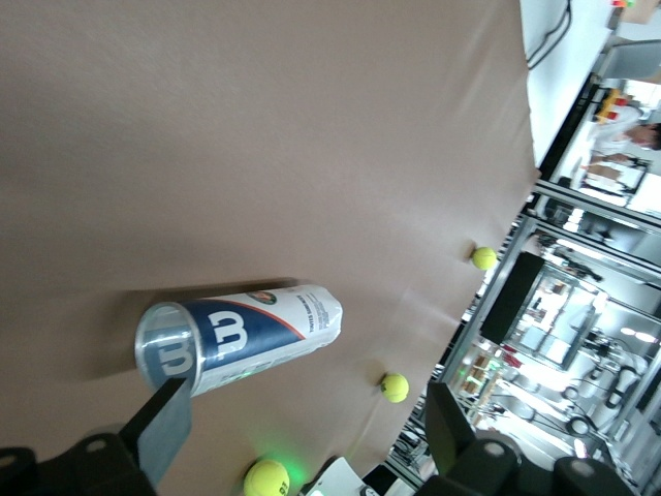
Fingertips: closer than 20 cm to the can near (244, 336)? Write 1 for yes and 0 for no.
1
